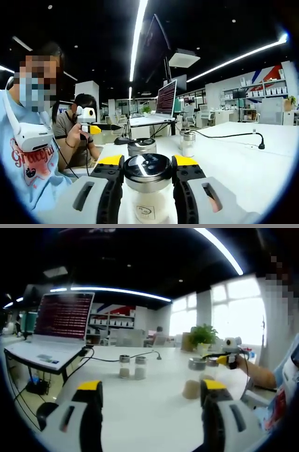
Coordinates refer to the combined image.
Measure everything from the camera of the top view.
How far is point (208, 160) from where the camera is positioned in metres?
0.261

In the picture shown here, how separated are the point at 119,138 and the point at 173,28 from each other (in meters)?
2.358

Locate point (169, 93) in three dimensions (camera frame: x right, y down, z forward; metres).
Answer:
(0.143, -0.124, 0.660)

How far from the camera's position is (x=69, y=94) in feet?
12.698

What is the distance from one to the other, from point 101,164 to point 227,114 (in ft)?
12.613

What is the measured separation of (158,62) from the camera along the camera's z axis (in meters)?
0.604

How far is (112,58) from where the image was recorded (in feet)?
8.906

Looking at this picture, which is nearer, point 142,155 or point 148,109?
point 142,155

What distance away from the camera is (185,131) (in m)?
0.379

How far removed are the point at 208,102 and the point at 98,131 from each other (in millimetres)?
5856

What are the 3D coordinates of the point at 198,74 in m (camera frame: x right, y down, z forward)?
(2.264, -1.686, 3.902)

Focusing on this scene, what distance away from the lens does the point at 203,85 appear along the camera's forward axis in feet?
16.296

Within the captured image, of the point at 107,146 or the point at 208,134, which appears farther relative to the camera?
the point at 208,134

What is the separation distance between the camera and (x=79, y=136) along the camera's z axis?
13.07 inches

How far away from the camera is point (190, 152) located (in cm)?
31.4

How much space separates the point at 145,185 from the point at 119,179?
25 mm

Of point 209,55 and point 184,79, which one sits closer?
point 184,79

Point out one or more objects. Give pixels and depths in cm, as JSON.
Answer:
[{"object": "seasoning bottle", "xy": [148, 186], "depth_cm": 7.1}]
